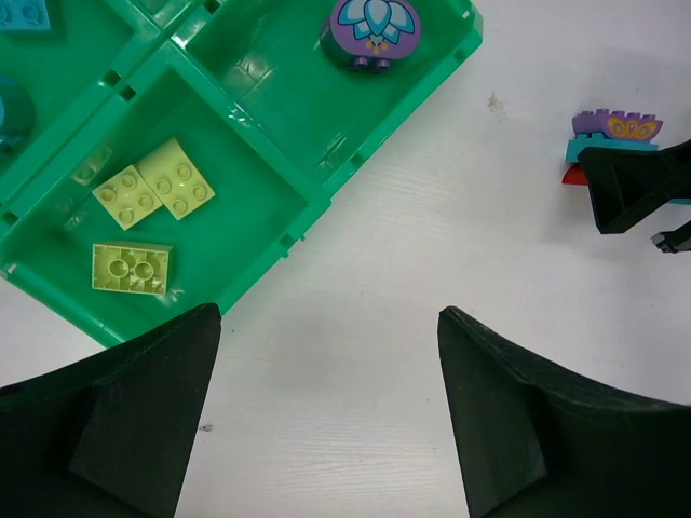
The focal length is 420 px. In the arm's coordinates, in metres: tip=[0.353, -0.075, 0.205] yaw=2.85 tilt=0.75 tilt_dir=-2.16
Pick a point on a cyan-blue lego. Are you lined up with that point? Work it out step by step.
Cyan-blue lego: pixel (17, 22)
Spot straight below the gripper: (271, 247)
Gap right in the image ≈ -0.147 m
Gap up in the image ≈ 0.140 m
Image right, in the arm's axes = (cos(yaw), sin(yaw)) = (cos(2.85), sin(2.85)) = (-0.958, 0.287)
Image up, in the arm's axes = (-sin(yaw), cos(yaw)) = (-0.287, -0.958)
Move = gap right · image right + gap up · image up = -0.147 · (-0.958, 0.287) + 0.140 · (-0.287, -0.958) = (0.101, -0.176) m
Target = tip + move = (0.353, -0.075) + (0.101, -0.176) = (0.454, -0.251) m
Distance to move = √(0.101² + (-0.176)²) = 0.203 m
Lined up (within 0.02 m)? 0.203 ≥ 0.02, so no
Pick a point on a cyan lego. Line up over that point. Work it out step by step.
Cyan lego: pixel (584, 140)
Spot straight below the gripper: (271, 247)
Gap right in the image ≈ 0.254 m
Gap up in the image ≈ 0.085 m
Image right, in the arm's axes = (cos(yaw), sin(yaw)) = (cos(2.85), sin(2.85)) = (-0.958, 0.287)
Image up, in the arm's axes = (-sin(yaw), cos(yaw)) = (-0.287, -0.958)
Move = gap right · image right + gap up · image up = 0.254 · (-0.958, 0.287) + 0.085 · (-0.287, -0.958) = (-0.268, -0.009) m
Target = tip + move = (0.353, -0.075) + (-0.268, -0.009) = (0.085, -0.084) m
Distance to move = √((-0.268)² + (-0.009)²) = 0.268 m
Lined up before the move (within 0.02 m)? 0.268 ≥ 0.02, so no
